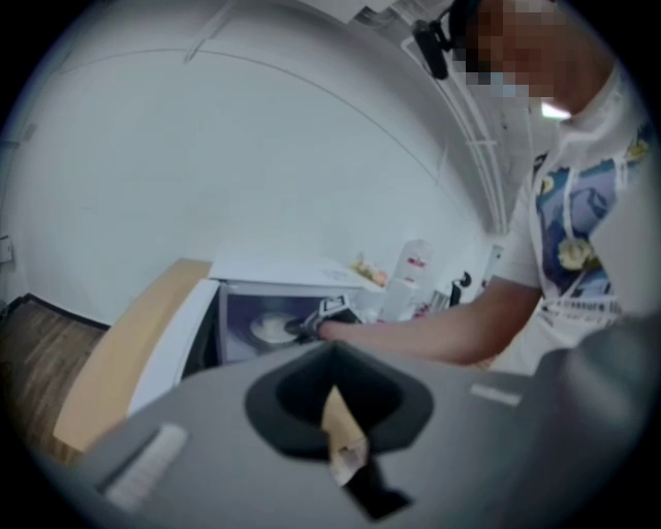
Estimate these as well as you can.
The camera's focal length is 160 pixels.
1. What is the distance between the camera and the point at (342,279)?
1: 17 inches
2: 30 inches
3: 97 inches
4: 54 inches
1
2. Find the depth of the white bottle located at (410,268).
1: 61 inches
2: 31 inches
1
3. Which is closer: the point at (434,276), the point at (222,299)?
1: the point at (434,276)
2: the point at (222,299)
2
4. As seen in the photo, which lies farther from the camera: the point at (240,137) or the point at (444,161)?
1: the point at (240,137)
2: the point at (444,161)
2
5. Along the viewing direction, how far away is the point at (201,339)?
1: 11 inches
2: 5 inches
2
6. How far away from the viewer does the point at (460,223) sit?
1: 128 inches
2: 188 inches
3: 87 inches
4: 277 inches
3
